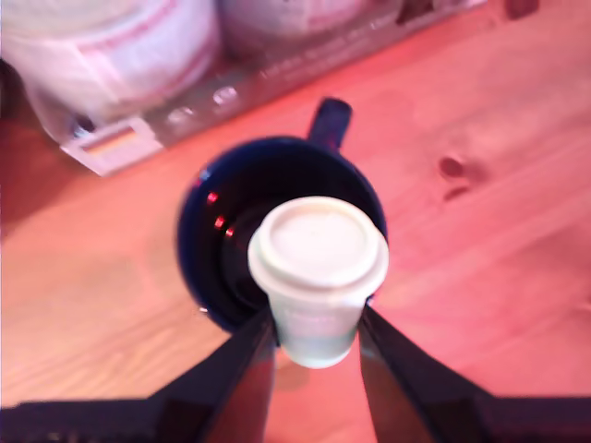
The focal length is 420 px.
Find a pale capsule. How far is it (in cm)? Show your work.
Location: (318, 277)
Endpoints: (248, 246), (365, 304)
Size in pixels = √((365 - 248)² + (304 - 246)²) = 131 px
Physical size ≈ 3.1 cm
Distance from the camera = focal length · physical size / size in pixels = 420 · 3.1 / 131 = 9.9 cm
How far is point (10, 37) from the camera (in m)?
0.14
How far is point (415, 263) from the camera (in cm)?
24.5
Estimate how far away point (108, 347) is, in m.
0.23
